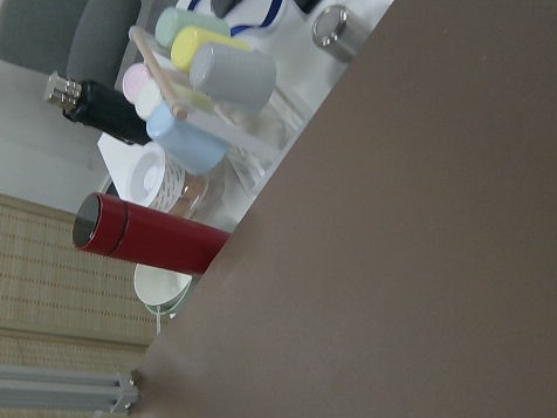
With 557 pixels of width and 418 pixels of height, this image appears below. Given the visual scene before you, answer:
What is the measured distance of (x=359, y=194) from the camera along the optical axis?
17.93 inches

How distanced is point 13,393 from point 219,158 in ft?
1.166

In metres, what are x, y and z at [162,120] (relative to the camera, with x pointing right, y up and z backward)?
(-0.146, 0.112, -0.679)

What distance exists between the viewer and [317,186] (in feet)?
1.626

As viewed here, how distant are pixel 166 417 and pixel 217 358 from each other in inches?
3.83

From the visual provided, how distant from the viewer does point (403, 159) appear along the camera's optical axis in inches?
17.07

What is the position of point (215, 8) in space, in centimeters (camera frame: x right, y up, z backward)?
(-11.5, 36.8, -99.2)

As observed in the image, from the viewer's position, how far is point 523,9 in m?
0.392

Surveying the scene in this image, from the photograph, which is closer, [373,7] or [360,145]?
[360,145]

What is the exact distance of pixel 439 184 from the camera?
1.323 ft

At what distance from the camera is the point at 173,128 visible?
66.8 cm

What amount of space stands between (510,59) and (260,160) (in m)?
0.378

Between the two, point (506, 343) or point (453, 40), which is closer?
point (506, 343)

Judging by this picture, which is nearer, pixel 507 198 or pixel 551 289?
pixel 551 289

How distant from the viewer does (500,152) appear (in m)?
0.376

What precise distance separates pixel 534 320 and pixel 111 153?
0.950 meters

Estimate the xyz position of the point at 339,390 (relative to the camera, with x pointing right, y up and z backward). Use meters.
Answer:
(0.047, -0.138, -0.417)

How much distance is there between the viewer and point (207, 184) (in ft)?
2.555

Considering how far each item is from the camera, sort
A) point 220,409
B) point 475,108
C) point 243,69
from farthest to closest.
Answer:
1. point 243,69
2. point 220,409
3. point 475,108

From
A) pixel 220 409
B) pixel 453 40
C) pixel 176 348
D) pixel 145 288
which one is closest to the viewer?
pixel 453 40

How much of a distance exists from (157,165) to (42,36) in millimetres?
1333

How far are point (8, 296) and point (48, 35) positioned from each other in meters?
0.896

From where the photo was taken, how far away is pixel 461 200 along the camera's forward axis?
1.267 ft
